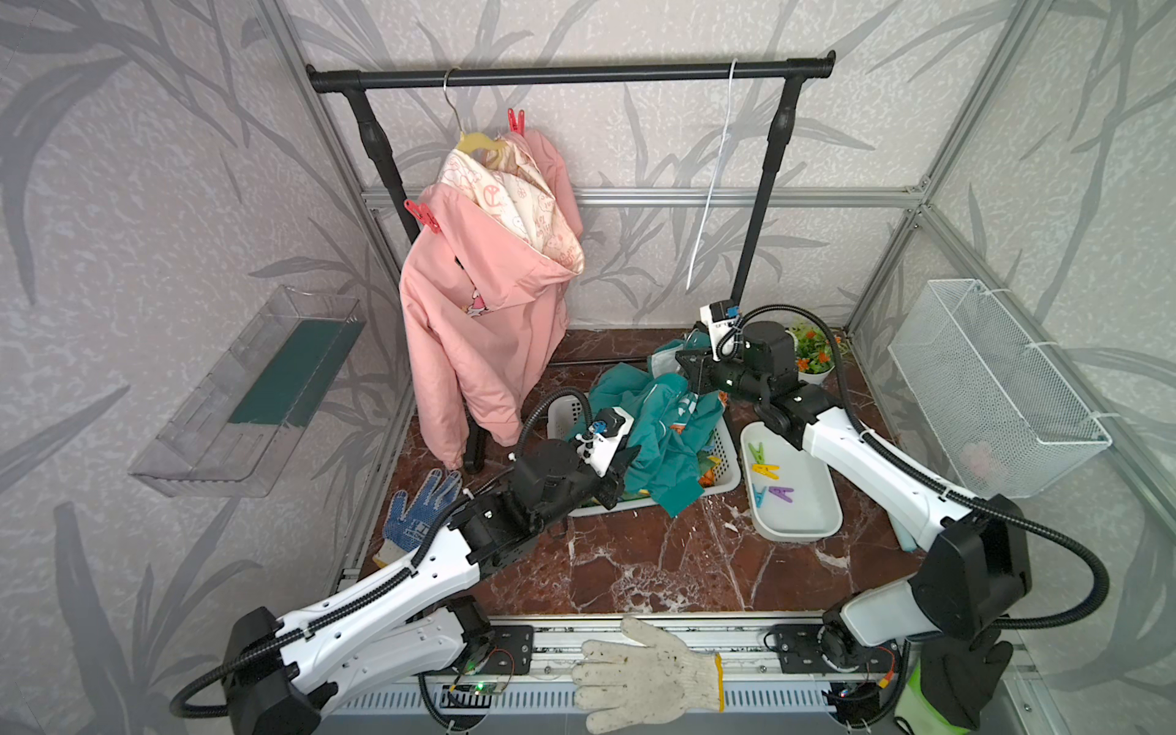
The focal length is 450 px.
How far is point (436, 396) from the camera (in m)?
0.695
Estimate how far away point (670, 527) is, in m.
0.888
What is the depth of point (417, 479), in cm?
95.7
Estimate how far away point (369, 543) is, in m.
0.874
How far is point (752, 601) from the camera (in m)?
0.802
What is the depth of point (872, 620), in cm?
60.1
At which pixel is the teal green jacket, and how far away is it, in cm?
(664, 412), 72.7 cm
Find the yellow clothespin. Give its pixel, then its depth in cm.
(759, 468), 95.2 cm
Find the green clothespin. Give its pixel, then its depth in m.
(758, 454), 0.976 m
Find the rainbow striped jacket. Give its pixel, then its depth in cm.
(707, 463), 88.0 cm
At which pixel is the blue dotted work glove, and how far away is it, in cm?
(403, 525), 88.9 cm
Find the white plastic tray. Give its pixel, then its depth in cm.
(793, 495), 92.8 cm
